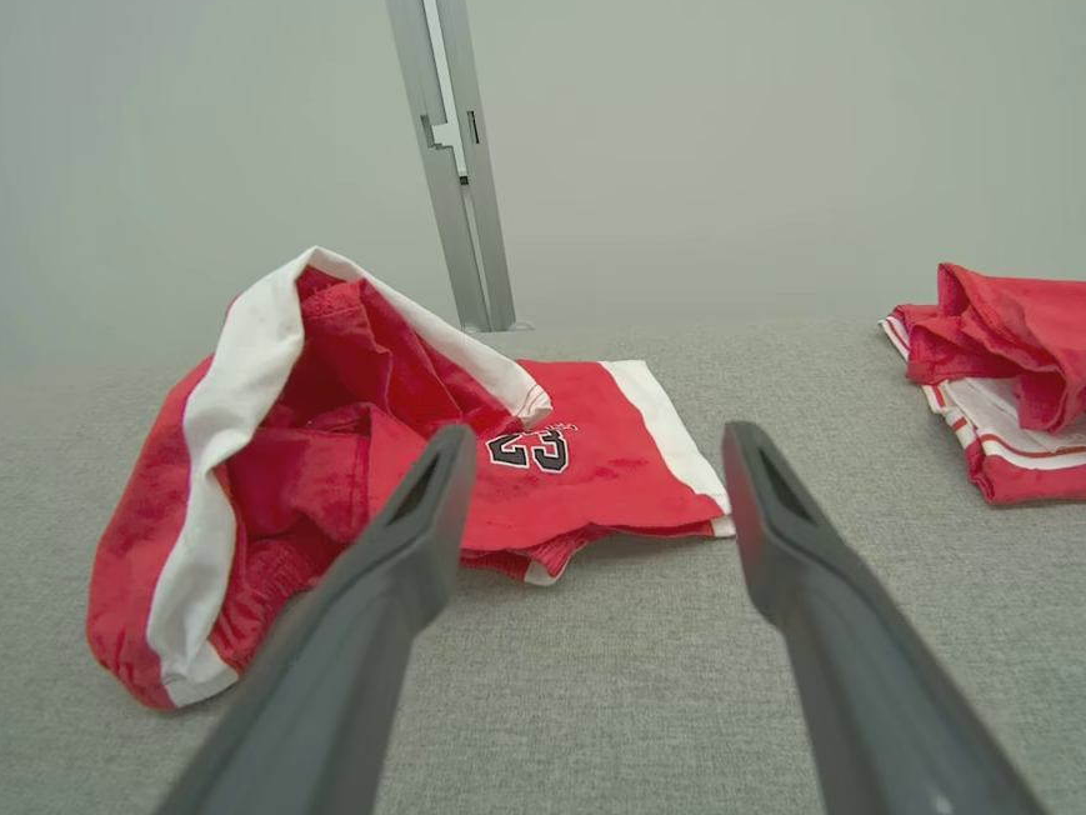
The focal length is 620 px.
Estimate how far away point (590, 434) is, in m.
0.292
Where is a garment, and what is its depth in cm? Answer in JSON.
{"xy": [295, 424], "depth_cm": 26.2}
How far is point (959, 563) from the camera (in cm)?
24.1
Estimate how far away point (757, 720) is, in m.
0.198
